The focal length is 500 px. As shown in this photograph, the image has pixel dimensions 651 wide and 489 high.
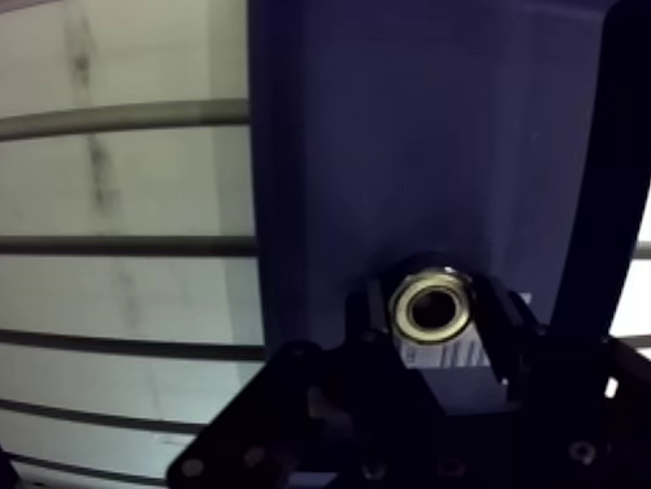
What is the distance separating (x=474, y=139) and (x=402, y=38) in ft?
0.135

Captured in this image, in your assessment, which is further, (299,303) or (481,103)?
(299,303)

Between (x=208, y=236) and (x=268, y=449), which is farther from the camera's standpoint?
(x=208, y=236)

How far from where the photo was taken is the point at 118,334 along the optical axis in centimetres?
20.2

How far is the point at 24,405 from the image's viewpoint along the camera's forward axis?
0.762 feet

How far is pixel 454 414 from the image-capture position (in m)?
0.211

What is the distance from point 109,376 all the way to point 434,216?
0.163m

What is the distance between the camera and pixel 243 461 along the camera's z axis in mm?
92

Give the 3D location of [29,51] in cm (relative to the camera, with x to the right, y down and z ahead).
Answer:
(-10.8, -7.0, 14.8)

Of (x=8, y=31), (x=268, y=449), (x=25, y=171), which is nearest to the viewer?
(x=268, y=449)

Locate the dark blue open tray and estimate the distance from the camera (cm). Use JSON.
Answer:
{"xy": [447, 129], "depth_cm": 15.6}

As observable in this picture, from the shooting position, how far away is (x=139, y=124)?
16.6 centimetres

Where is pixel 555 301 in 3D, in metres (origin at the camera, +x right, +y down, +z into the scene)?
(0.092, 0.023, 0.184)

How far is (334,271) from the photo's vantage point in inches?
7.05

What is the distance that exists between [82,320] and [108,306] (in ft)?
0.057

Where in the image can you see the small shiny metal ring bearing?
(428,306)

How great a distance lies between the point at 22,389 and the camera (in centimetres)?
22.1

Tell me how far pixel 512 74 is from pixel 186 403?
0.637ft

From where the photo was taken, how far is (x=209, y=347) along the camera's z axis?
0.209m
